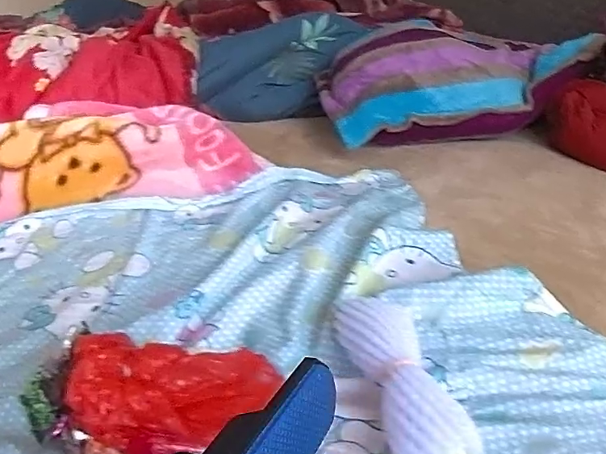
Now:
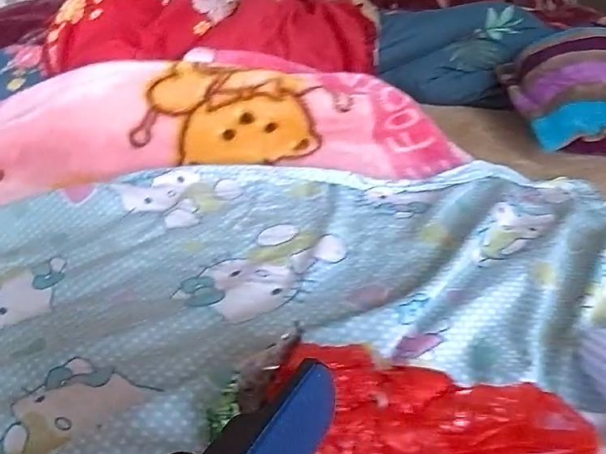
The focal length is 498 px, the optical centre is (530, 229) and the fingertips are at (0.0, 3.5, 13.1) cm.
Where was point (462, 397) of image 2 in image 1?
[187, 363]
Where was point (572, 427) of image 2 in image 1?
[269, 380]
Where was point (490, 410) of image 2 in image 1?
[206, 371]
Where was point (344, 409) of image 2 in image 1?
[99, 379]
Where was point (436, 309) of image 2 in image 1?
[217, 303]
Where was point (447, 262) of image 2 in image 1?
[224, 261]
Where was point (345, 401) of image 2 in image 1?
[101, 373]
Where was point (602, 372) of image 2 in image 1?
[349, 340]
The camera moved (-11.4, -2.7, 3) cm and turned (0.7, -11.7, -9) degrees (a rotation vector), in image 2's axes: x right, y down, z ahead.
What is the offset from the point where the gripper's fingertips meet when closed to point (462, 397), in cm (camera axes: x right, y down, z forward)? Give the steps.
Match in image 1: (187, 363)
Lens distortion: too large to triangulate
Depth by eye ≈ 21.0 cm
Right of the camera ≈ -3.0 cm
Down from the camera ≈ 7.4 cm
From the fingertips = (right, down, depth) - fingertips = (-3.0, 7.4, 21.0) - (0.0, 3.5, 13.1) = (-3.0, 3.9, 7.9) cm
Between the fingers? no
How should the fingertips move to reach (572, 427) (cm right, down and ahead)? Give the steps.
Match in image 1: (269, 380)
Lens distortion: too large to triangulate
Depth by eye ≈ 20.6 cm
Right of the camera ≈ 1.8 cm
Down from the camera ≈ 8.7 cm
From the fingertips = (right, down, depth) - fingertips = (1.8, 8.7, 20.6) - (0.0, 3.5, 13.1) = (1.8, 5.2, 7.5) cm
Between the fingers? no
